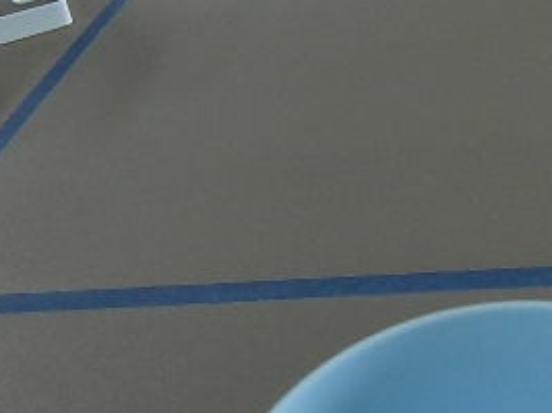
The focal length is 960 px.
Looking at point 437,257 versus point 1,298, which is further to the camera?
point 1,298

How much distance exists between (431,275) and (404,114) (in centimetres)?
10.8

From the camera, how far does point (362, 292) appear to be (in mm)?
296

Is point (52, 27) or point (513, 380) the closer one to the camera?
point (513, 380)

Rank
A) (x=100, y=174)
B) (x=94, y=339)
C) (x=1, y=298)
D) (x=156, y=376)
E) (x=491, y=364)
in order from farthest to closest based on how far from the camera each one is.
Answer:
(x=100, y=174) > (x=1, y=298) > (x=94, y=339) > (x=156, y=376) > (x=491, y=364)

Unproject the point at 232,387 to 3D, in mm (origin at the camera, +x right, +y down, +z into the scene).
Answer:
(-12, 50, 273)

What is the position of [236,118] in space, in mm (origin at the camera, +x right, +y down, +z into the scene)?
(-16, -37, 409)

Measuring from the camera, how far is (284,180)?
0.36m

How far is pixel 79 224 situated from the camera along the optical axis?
1.187ft

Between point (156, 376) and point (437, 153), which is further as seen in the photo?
point (437, 153)

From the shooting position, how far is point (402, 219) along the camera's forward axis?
1.063 feet

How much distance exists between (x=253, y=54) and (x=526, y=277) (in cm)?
21.7

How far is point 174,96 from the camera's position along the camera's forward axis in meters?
0.44

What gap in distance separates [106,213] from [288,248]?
7.8 centimetres

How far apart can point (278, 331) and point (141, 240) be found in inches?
3.05

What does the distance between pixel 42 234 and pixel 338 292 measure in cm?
12.0

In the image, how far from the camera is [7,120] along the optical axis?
1.465 feet

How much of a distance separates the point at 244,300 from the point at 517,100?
149mm

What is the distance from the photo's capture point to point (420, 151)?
1.179 ft

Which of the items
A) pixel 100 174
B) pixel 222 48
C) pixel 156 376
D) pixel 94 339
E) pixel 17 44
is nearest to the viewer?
pixel 156 376

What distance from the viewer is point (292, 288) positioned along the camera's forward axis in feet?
1.00

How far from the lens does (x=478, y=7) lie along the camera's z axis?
0.46 meters

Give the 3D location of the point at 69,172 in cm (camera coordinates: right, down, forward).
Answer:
(-8.1, -1.4, 39.7)
